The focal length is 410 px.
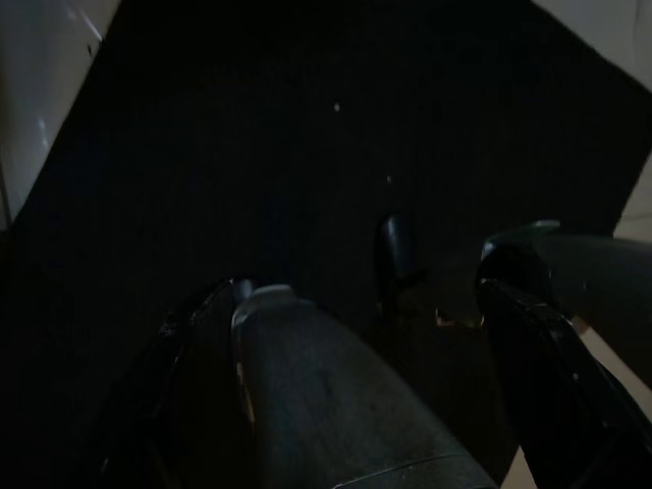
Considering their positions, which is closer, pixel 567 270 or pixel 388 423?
pixel 388 423

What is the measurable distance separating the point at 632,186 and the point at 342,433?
981mm

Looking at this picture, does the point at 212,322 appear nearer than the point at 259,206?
Yes

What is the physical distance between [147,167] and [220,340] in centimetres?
55.0

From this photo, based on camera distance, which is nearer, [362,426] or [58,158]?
[362,426]

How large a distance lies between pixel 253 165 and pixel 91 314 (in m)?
0.31

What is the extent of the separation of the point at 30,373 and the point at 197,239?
28.1 cm

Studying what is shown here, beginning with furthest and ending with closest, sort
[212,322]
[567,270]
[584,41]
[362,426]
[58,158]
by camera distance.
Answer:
[584,41], [58,158], [567,270], [362,426], [212,322]

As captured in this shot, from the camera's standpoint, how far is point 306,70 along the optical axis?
625mm

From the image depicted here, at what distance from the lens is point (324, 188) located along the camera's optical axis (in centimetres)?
64.0

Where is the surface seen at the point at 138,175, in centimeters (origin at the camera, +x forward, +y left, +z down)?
(57.4, 26.6, -9.8)

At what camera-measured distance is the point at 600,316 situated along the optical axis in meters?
0.25

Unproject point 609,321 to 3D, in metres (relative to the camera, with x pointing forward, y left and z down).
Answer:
(0.245, -0.170, 0.046)

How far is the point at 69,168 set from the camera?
54.8 cm

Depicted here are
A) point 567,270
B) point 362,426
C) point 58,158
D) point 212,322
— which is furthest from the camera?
point 58,158

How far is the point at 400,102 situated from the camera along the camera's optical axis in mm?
673

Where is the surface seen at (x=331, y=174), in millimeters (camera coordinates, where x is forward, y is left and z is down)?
(646, -7, -111)

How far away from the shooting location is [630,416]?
6.4 centimetres

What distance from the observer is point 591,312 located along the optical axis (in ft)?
0.85

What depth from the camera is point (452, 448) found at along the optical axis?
124 millimetres

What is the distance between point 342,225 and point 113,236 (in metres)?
0.33

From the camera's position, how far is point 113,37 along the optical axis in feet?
1.80

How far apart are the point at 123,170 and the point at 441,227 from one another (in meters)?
0.51
